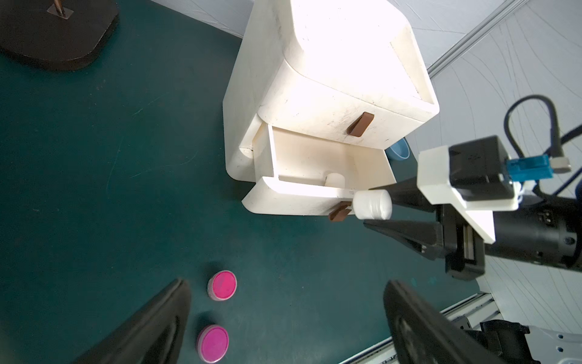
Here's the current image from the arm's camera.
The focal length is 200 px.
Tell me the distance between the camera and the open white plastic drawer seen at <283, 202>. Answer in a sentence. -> The distance between the lens and the open white plastic drawer seen at <283, 202> is 24.2 centimetres.
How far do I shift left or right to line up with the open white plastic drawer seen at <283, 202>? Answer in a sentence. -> Measured left/right from the fingertips, the open white plastic drawer seen at <283, 202> sits 0.6 centimetres to the left.
